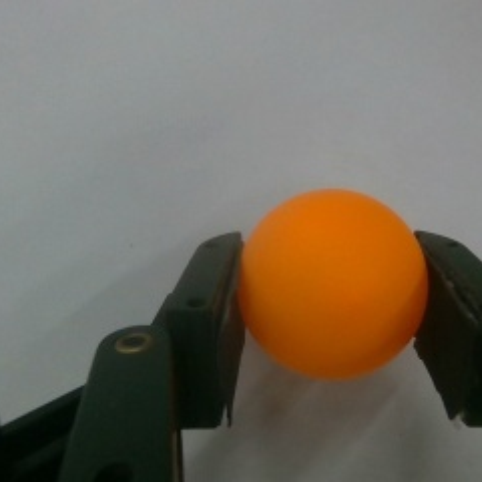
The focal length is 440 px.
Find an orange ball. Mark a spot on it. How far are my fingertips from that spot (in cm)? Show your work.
Where the fingertips would meet: at (322, 270), depth ~ 11.4 cm
Orange ball: at (334, 266), depth ~ 6.9 cm
Forward = object depth - fingertip depth = 6.9 - 11.4 = -4.5 cm
Right of the fingertips ~ -0.2 cm
Down from the fingertips ~ -0.4 cm
Total distance = sqrt(forward**2 + right**2 + down**2) = sqrt((-4.5)**2 + (-0.2)**2 + (-0.4)**2) = 4.5 cm
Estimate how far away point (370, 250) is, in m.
0.07
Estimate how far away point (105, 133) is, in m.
0.15
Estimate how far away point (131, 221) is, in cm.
13.6
